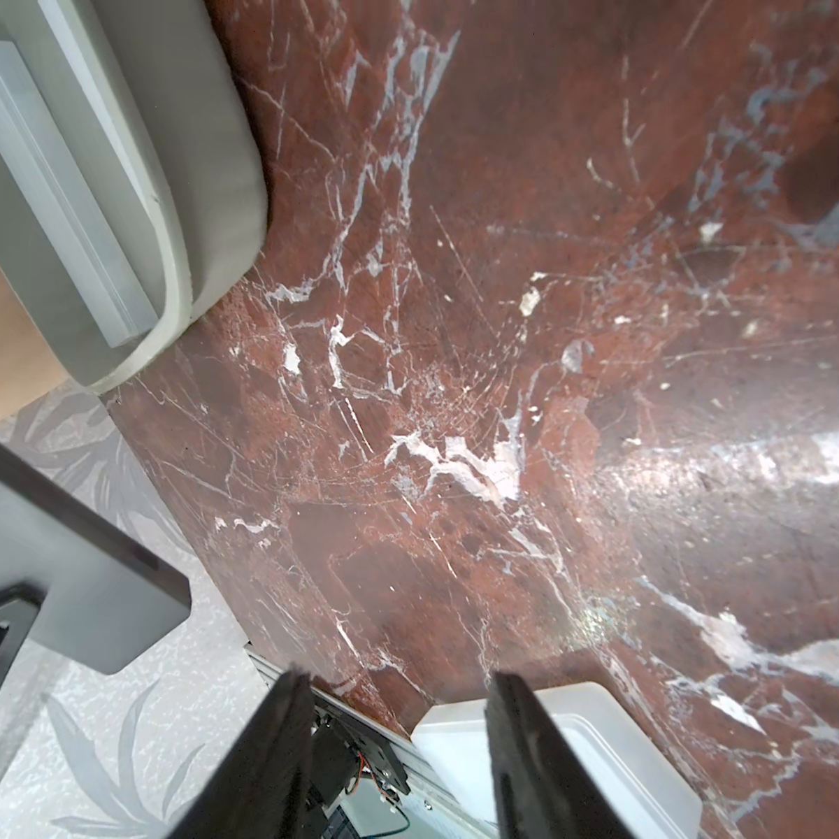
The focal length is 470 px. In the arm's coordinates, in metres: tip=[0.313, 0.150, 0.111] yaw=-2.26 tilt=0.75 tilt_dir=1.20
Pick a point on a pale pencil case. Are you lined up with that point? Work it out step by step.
Pale pencil case: pixel (52, 196)
Spot straight below the gripper: (610, 429)
Error right in the image ≈ -0.389 m
Error up in the image ≈ 0.006 m
Image right, in the arm's axes = (cos(yaw), sin(yaw)) = (cos(-2.26), sin(-2.26)) = (-0.636, -0.772)
Image up, in the arm's axes = (-sin(yaw), cos(yaw)) = (0.772, -0.636)
Move = error right × image right + error up × image up = -0.389 × (-0.636, -0.772) + 0.006 × (0.772, -0.636) = (0.252, 0.296) m
Target = tip + move = (0.313, 0.150) + (0.252, 0.296) = (0.565, 0.446) m
Distance to move = √(0.252² + 0.296²) = 0.389 m
Lined up (within 0.02 m)? 0.389 ≥ 0.02, so no
